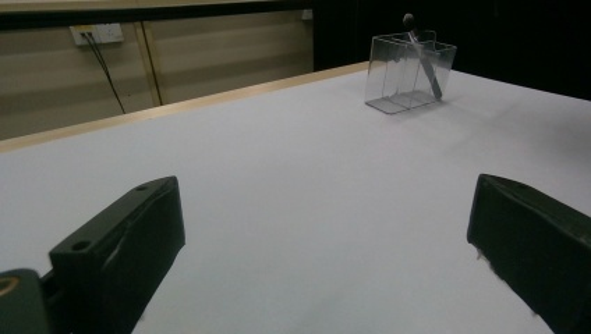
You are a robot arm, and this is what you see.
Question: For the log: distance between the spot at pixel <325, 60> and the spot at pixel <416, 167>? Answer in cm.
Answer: 124.0 cm.

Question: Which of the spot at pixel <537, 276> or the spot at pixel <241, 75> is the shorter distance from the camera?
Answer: The spot at pixel <537, 276>.

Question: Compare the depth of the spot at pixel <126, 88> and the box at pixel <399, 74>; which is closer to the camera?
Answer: The box at pixel <399, 74>.

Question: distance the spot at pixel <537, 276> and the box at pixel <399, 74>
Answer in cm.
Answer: 38.4 cm.

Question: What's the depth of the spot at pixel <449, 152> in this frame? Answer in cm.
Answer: 35.9 cm.

